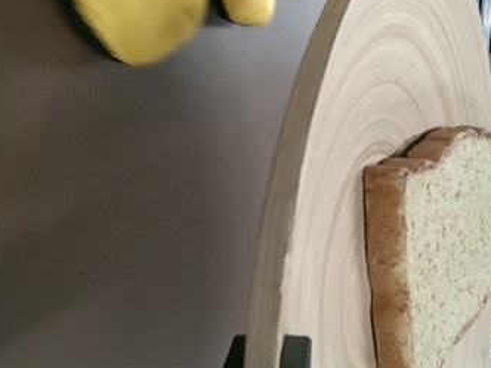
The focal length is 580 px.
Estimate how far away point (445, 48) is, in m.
0.263
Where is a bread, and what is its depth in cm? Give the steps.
Position in the image: (437, 198)
Endpoints: (433, 130), (442, 364)
Size in the image = √((442 - 433)² + (364 - 130)²) = 234 px
Real size ≈ 10.5 cm
Depth = focal length × real size / size in the image = 580 × 10.5 / 234 = 26.0 cm
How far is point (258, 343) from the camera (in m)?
0.119
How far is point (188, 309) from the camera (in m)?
0.317
